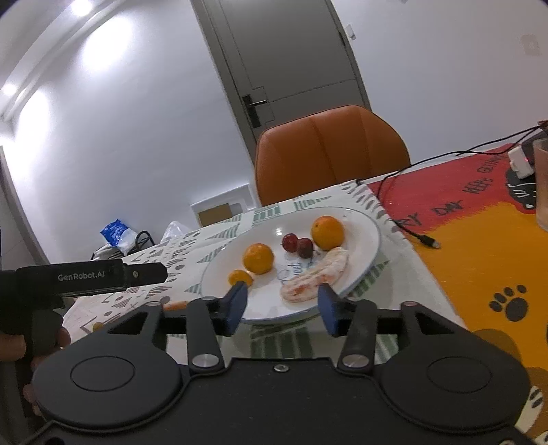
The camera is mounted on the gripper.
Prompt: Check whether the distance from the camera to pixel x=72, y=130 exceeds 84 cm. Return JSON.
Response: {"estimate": true}

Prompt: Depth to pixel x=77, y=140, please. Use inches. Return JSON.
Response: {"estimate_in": 61.1}

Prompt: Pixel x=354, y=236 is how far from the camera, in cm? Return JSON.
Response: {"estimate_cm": 28.6}

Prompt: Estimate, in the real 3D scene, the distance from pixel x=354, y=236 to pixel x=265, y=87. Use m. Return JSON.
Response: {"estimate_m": 1.531}

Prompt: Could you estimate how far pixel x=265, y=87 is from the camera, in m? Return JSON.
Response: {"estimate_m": 1.496}

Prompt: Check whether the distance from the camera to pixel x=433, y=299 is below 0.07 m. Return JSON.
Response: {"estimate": false}

